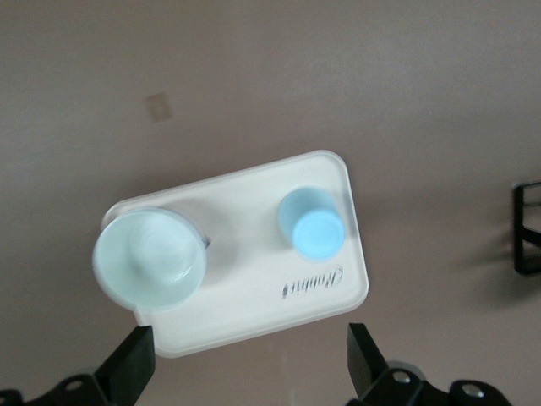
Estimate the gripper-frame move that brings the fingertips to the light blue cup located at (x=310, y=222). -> 48 millimeters to the right; 32 millimeters up; 171 millimeters forward
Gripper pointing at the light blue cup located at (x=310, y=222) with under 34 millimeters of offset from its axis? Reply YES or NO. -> NO
